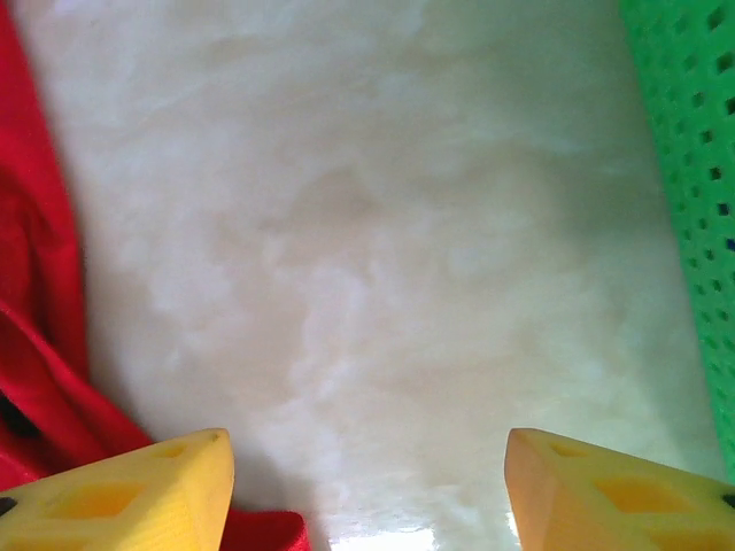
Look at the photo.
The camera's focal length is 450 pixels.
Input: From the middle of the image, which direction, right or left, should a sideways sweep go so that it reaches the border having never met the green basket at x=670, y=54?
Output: left
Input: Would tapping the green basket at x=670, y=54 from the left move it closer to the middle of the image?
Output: no
